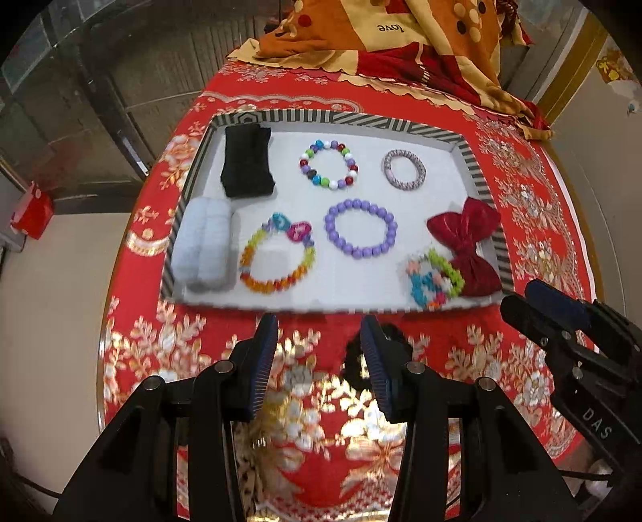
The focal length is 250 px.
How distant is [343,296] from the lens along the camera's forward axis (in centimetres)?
21.7

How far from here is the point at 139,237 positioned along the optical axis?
0.706 feet

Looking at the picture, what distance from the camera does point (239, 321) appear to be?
0.677ft

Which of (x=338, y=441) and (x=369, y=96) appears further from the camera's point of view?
(x=369, y=96)

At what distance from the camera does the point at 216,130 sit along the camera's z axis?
26.1cm

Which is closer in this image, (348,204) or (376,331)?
(376,331)

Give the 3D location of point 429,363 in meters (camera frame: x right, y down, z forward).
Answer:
(0.105, 0.095, 0.202)

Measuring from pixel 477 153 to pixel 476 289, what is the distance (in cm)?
25.1

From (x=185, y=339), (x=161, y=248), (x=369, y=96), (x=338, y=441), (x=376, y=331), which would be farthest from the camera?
(x=369, y=96)

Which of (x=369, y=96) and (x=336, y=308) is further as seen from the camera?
(x=369, y=96)

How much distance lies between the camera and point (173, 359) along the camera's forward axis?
189 millimetres

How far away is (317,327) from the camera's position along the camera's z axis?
0.209 metres

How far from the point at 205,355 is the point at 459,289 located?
24.3 centimetres

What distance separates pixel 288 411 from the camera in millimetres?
182

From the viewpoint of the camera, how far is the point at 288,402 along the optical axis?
0.185 m

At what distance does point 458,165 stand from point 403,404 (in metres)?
0.323

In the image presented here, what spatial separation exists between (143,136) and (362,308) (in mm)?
1217

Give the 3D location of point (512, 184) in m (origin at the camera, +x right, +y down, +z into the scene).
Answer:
(0.318, -0.128, 0.297)

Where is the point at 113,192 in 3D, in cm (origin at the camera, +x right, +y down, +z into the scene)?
(-129.5, -44.2, 112.5)

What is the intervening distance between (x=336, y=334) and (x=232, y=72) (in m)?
0.471

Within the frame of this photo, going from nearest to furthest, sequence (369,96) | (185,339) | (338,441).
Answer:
(338,441), (185,339), (369,96)

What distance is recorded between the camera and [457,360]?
0.204m

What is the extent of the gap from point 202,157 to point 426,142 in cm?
28.4
